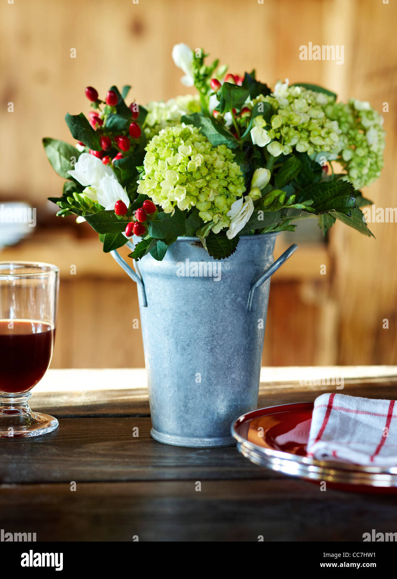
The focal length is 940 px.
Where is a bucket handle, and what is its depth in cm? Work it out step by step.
Location: (270, 273)
Opposite edges: (247, 308), (294, 243)
Size in the image = √((294 − 247)² + (308 − 243)²) = 80 px
True size ≈ 7.7 cm
Depth = focal length × true size / size in the image = 940 × 7.7 / 80 = 90.5 cm
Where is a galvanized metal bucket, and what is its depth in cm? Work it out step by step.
Location: (203, 335)
Opposite edges: (189, 445), (241, 237)
Size in the image = √((241 − 189)² + (445 − 237)²) = 214 px
True size ≈ 20.6 cm
Depth = focal length × true size / size in the image = 940 × 20.6 / 214 = 90.5 cm
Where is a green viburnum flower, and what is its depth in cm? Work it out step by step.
Location: (191, 174)
Opposite edges: (147, 145), (233, 202)
Size in the image = √((233 − 147)² + (202 − 145)²) = 103 px
True size ≈ 9.1 cm
Depth = focal length × true size / size in the image = 940 × 9.1 / 103 = 83.0 cm
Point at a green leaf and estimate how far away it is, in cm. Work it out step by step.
Location: (329, 196)
Opposite edges: (297, 194), (354, 197)
Size in the image = √((354 − 297)² + (197 − 194)²) = 57 px
True size ≈ 5.3 cm
Depth = focal length × true size / size in the image = 940 × 5.3 / 57 = 87.4 cm
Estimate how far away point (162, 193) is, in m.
0.826
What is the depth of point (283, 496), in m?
0.793
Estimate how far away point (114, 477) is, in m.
0.832
